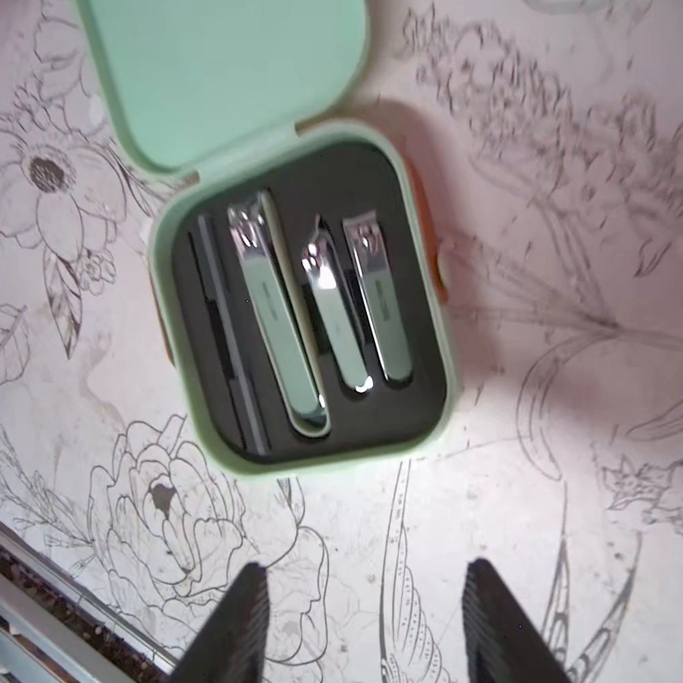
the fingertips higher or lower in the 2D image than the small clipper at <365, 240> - lower
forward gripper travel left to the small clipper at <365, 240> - 0.089 metres
